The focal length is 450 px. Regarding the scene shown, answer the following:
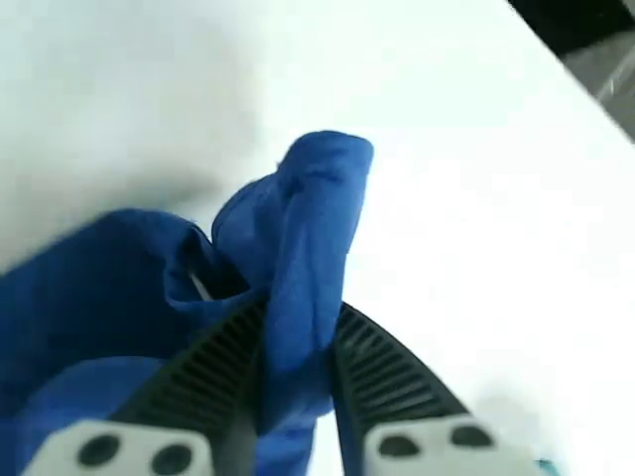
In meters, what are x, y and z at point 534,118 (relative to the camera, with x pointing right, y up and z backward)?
(0.141, 0.082, -0.306)

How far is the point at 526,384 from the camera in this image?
295mm

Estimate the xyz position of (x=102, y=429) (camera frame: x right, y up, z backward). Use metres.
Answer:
(-0.038, -0.032, -0.076)

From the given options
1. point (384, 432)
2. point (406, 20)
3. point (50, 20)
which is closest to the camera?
point (384, 432)

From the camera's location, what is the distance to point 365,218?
274 mm

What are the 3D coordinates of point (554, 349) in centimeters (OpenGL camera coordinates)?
(15.2, -7.4, -30.1)

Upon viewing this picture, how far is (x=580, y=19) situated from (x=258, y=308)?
3.392ft

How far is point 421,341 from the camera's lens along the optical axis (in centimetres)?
27.9

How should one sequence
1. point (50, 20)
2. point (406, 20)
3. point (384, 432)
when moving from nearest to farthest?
point (384, 432) → point (50, 20) → point (406, 20)

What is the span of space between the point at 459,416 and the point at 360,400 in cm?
1.9

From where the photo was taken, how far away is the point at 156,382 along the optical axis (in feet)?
0.302

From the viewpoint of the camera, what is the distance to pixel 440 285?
284 millimetres

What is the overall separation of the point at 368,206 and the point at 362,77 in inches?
3.18

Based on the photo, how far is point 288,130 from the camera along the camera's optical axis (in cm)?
26.6

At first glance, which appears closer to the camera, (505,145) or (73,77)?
(73,77)

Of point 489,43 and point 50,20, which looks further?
point 489,43

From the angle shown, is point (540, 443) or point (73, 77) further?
point (540, 443)

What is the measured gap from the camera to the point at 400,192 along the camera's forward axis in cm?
28.1

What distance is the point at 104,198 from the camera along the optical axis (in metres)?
0.241

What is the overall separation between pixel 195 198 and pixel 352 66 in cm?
12.6

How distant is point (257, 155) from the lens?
10.29 inches

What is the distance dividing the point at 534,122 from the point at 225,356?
0.924ft

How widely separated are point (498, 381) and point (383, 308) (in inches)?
3.62
